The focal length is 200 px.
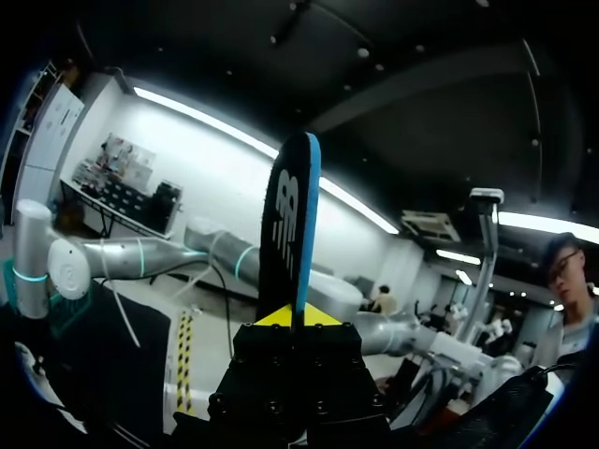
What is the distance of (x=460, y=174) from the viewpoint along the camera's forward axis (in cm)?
219.2

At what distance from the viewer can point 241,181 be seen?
9.751 ft

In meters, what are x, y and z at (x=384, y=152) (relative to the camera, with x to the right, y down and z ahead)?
(1.366, -1.282, 2.854)

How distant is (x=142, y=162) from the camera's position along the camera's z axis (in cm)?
220.1

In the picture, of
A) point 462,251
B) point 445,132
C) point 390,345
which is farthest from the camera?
point 462,251

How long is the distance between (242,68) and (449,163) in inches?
131.31

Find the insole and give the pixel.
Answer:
(291, 225)

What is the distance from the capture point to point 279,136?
2922mm

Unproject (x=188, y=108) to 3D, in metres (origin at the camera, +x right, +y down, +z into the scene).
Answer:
(-1.602, -1.749, 2.090)

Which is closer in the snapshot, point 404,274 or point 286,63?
point 286,63

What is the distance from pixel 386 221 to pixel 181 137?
13.496 ft

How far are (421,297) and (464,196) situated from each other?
3.881 metres

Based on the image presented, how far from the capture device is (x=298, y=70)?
190.8 centimetres

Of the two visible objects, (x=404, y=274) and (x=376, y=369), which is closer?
(x=376, y=369)

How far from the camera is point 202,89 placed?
2.232 metres

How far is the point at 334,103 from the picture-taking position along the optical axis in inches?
79.32

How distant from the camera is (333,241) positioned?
3.872m

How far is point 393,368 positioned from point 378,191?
11.387 ft
